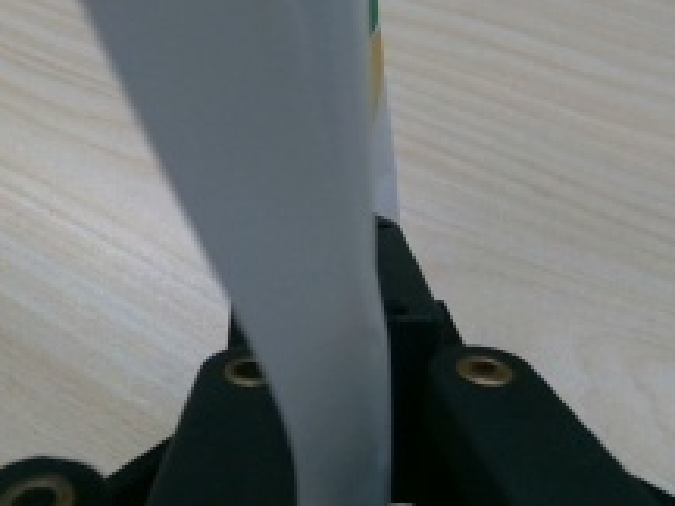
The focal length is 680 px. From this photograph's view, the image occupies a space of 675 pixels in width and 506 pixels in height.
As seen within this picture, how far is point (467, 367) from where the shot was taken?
0.08 meters

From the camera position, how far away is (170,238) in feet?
0.60

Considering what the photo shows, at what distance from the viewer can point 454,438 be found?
0.07 m

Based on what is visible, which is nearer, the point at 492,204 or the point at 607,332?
the point at 607,332

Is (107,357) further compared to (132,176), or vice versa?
(132,176)

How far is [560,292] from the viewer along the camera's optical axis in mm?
179

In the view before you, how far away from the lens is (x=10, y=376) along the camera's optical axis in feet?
0.52

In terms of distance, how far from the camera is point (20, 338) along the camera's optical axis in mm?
164

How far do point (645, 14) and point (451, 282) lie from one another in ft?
0.46

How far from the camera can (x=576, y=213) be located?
194 millimetres

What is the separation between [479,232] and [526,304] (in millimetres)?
24

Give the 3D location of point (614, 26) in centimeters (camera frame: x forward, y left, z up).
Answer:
(24.3, -9.6, 7.9)

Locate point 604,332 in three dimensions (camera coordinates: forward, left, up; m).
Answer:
(0.173, -0.064, -0.019)

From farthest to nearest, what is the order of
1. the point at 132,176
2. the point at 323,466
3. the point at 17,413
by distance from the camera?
the point at 132,176 → the point at 17,413 → the point at 323,466

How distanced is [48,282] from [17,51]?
10.3cm

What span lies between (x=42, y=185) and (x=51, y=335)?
0.05 meters

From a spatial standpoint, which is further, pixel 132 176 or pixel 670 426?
pixel 132 176

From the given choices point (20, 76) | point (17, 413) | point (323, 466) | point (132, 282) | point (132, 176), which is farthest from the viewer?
point (20, 76)

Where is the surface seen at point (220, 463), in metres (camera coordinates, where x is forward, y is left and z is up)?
(0.062, 0.011, -0.019)

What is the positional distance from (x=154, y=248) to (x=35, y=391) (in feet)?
0.16

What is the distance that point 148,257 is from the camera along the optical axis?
180 mm

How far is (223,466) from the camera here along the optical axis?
62 millimetres

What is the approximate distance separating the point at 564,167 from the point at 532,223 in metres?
0.02
